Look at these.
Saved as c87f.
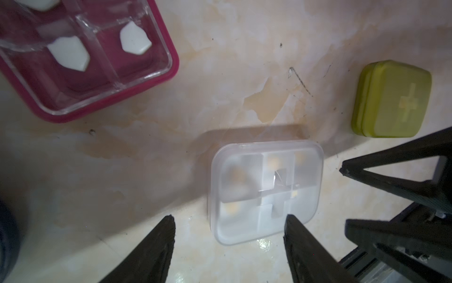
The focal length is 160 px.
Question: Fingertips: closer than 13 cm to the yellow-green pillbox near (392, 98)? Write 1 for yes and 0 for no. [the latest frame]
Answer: 0

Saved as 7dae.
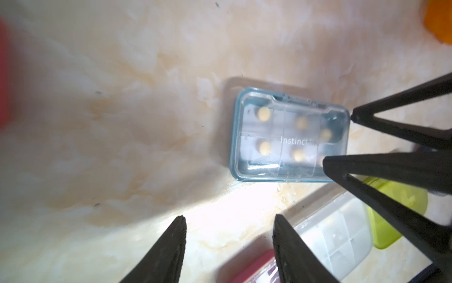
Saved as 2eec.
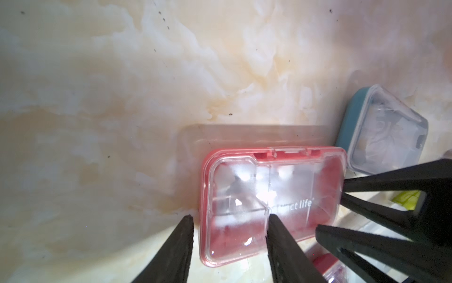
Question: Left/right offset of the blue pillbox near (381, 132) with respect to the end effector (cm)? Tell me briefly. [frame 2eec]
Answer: Close to 16.0 cm to the right.

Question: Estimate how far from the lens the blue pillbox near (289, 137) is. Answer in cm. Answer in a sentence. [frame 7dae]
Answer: The blue pillbox near (289, 137) sits about 14.3 cm away.

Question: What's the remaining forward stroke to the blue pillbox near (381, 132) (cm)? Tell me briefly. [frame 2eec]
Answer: Something like 8.5 cm.

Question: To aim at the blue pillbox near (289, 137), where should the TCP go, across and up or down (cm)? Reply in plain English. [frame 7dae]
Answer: 5.7 cm to the right and 2.4 cm up in the tool frame.

